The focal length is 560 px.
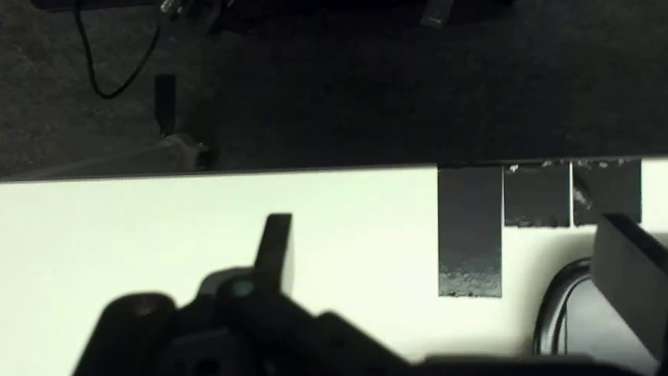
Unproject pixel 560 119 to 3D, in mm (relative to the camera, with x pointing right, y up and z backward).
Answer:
(494, 150, -1213)

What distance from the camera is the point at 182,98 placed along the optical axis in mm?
1349

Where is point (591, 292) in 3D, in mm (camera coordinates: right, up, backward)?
(190, -77, -416)

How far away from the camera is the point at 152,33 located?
1.345 meters

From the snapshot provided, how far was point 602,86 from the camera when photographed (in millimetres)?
1189

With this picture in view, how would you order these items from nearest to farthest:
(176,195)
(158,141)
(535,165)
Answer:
(535,165)
(176,195)
(158,141)

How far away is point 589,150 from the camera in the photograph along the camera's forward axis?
1212 mm

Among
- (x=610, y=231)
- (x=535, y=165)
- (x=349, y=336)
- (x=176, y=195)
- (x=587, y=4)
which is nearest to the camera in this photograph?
(x=349, y=336)

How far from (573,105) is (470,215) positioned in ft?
2.917

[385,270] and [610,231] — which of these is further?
[385,270]

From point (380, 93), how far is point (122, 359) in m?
1.209

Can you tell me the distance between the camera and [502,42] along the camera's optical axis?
1.209 metres

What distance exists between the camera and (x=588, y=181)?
1.392 ft

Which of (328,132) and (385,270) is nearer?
(385,270)

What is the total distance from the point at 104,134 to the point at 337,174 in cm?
113.5

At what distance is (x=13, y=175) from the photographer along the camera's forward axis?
4.842ft

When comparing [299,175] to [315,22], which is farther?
[315,22]

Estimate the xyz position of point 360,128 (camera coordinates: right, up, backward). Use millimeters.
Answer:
(62, 139, -1292)

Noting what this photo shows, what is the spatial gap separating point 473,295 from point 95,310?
1.091 feet

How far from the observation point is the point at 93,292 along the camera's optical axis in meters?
0.505

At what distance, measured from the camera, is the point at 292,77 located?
129.7 centimetres

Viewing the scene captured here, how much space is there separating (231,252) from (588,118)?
987 mm

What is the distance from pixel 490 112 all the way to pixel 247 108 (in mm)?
565
